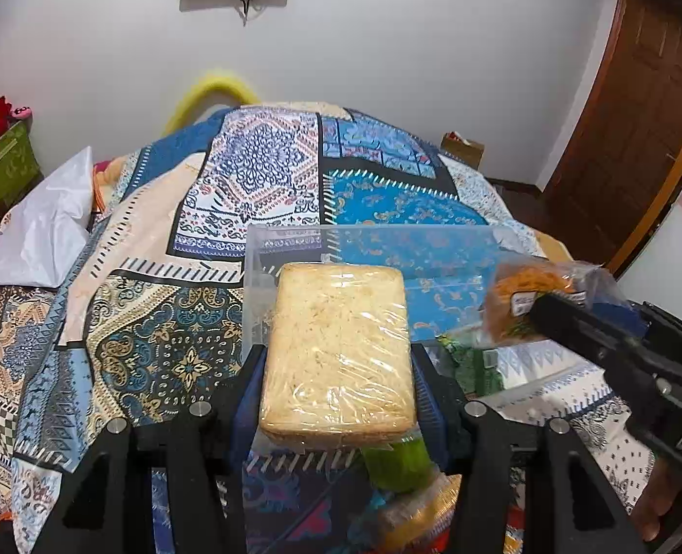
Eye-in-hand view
Prompt: I need the actual distance from the spot at (183, 300) to the spot at (328, 90), not the on-screen one. Report lengths in centimeters. Leave out the unit.
Response: 118.8

Prompt: Range to the spot at (173, 205)? Report lengths in centimeters. Leave out the unit.
Response: 30.1

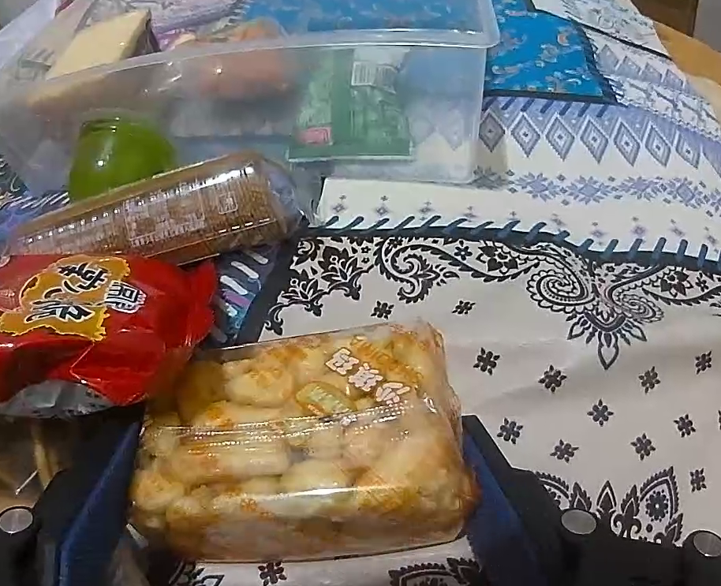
Prompt: I need the actual distance from the spot at (347, 267) to the spot at (604, 338), not the on-screen one. Report lengths in centimeters. Leave out the unit.
Response: 8.9

Prompt: Range to the spot at (674, 325)? Report lengths in centimeters. Leave out the unit.
Response: 13.1

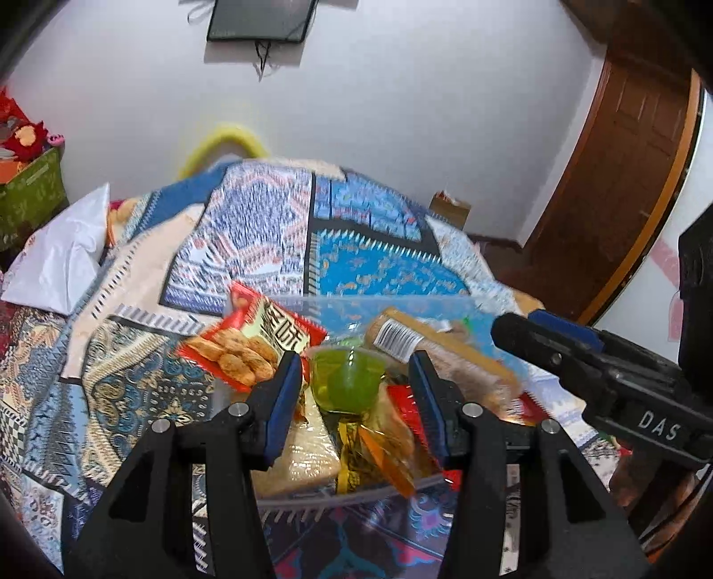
Prompt: I need the actual distance from the spot at (288, 348) to the spot at (127, 338), not the on-screen one. Report lengths in centimeters. Leave out the unit.
Response: 19.2

Prompt: Range to the spot at (379, 103)? Report lengths in centimeters. Leave out the unit.
Response: 105.8

